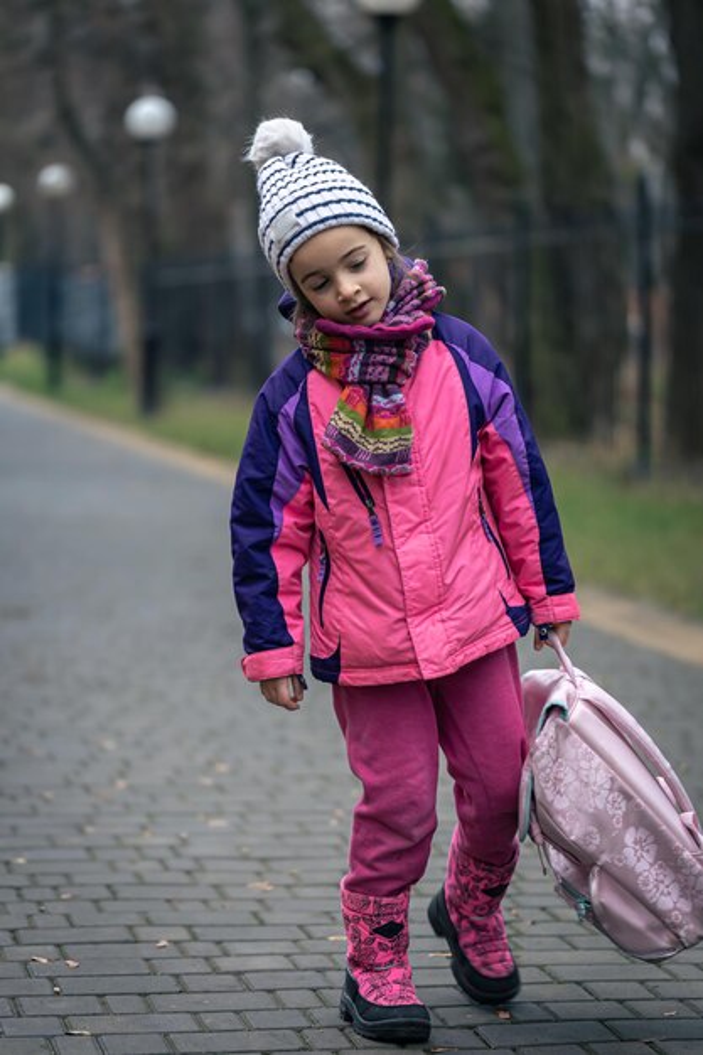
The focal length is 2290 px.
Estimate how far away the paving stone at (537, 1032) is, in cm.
408.2
